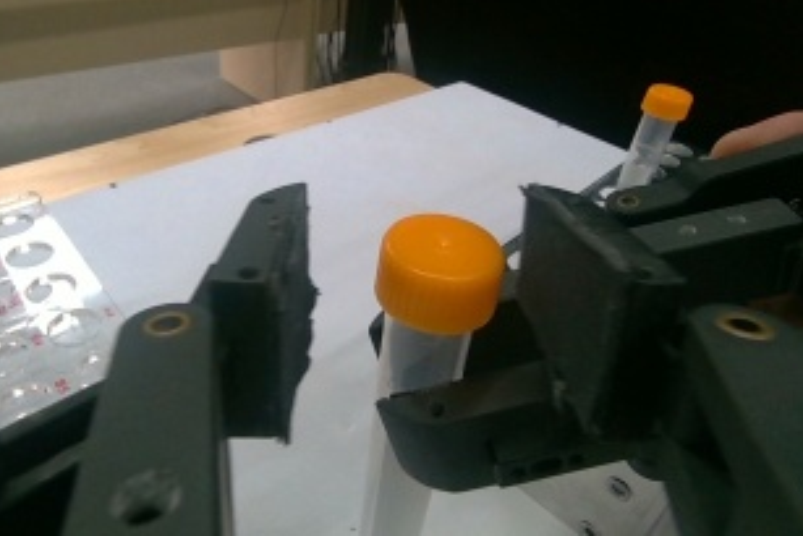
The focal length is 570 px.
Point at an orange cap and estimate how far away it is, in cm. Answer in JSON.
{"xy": [440, 265], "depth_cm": 9.3}
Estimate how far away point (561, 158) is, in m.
0.50
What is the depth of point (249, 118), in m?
0.55
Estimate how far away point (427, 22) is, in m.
1.46
